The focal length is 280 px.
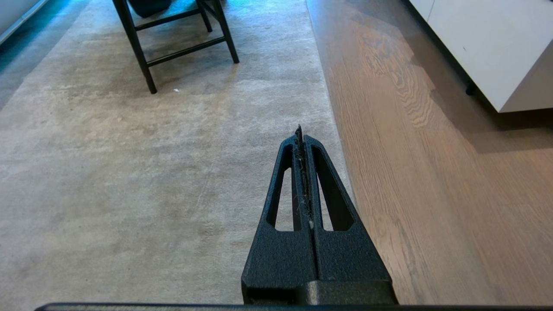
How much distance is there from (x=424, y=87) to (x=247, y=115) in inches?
28.23

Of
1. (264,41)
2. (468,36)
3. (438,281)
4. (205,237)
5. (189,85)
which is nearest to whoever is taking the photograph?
(438,281)

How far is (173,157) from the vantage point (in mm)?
992

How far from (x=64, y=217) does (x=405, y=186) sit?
108.0cm

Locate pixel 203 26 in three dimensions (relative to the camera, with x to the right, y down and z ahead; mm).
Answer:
(-417, -761, 1574)

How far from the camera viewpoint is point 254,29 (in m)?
1.504

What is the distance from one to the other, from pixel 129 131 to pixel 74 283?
0.564 metres

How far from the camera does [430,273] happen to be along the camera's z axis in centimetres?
69.6

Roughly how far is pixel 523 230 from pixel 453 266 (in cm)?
23.0

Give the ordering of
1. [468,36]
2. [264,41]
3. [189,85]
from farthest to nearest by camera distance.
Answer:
1. [264,41]
2. [189,85]
3. [468,36]

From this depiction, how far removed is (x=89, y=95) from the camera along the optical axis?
126.5 cm

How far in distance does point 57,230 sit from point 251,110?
75.6 centimetres

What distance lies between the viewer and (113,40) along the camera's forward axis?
1569 mm

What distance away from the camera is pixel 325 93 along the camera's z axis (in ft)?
3.731

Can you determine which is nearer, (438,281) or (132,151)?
(438,281)

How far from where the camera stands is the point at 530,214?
0.760 meters

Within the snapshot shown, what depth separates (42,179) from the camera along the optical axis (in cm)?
98.5

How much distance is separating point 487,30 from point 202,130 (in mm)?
1009

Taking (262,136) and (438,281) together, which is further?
(262,136)

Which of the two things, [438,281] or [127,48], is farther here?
[127,48]

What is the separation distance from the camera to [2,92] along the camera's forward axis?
1.338m

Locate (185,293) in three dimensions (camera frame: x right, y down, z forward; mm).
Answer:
(-237, 343, 715)

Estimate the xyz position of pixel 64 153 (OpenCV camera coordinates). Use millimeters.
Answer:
(-811, -29, 1053)
